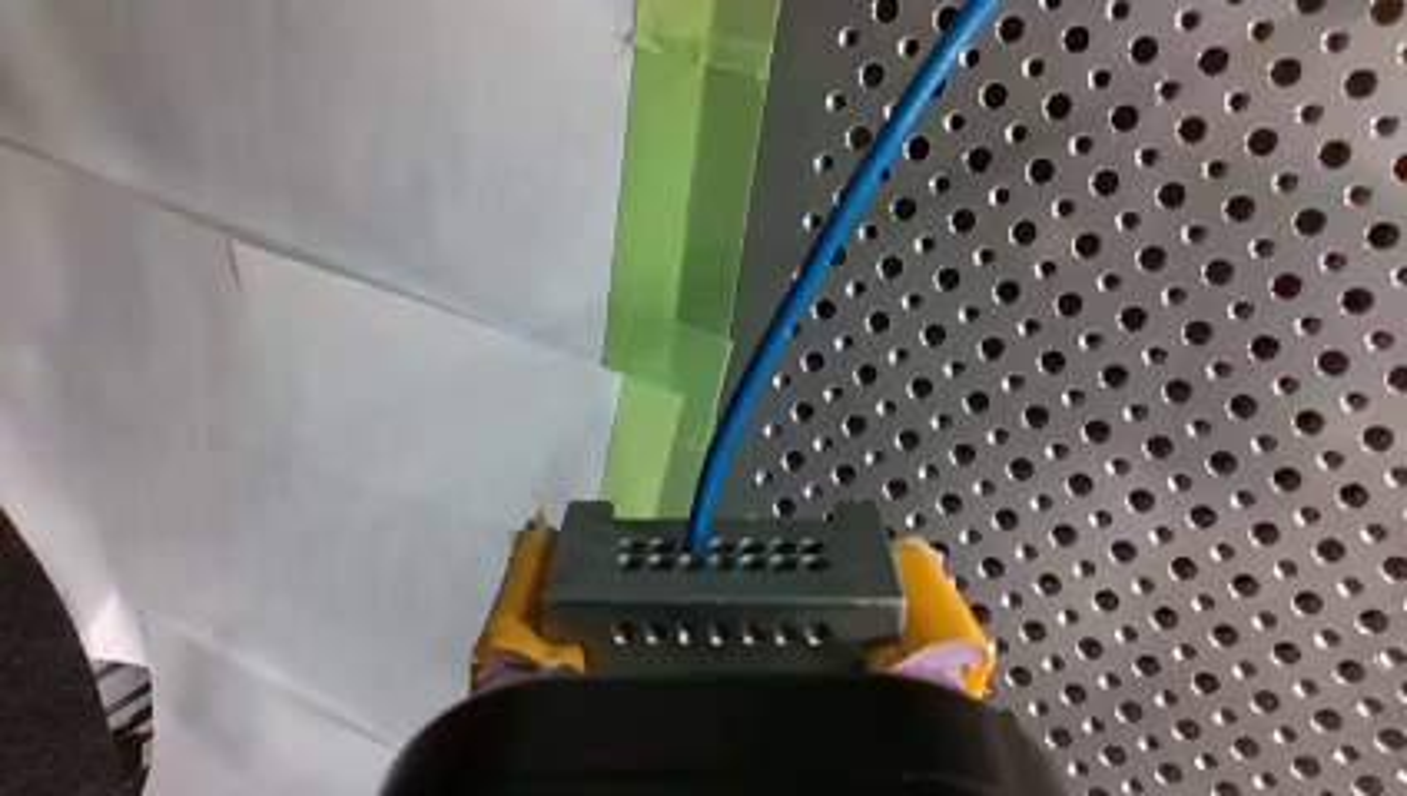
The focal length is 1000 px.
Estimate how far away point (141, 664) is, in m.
0.600
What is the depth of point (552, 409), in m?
0.415
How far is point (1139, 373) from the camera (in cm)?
33.2
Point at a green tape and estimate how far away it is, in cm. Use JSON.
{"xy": [701, 41], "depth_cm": 34.7}
